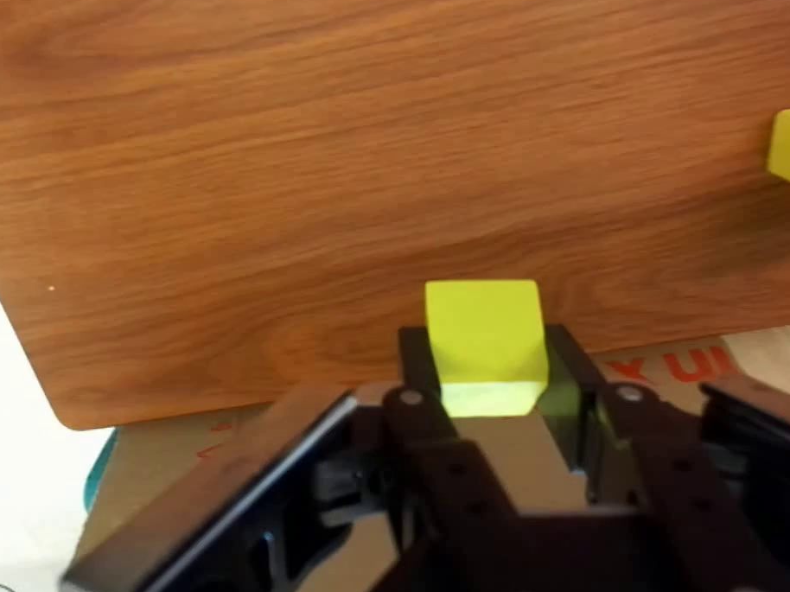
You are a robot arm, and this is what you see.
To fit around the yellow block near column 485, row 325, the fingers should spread 2.9 cm.
